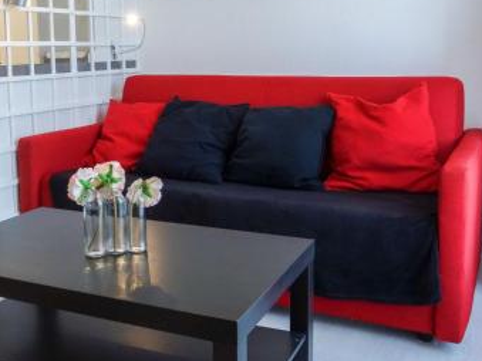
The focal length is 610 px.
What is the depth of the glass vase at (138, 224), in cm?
159.2
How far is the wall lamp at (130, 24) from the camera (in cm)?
350.2
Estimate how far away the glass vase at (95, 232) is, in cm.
156.3
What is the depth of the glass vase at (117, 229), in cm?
157.0
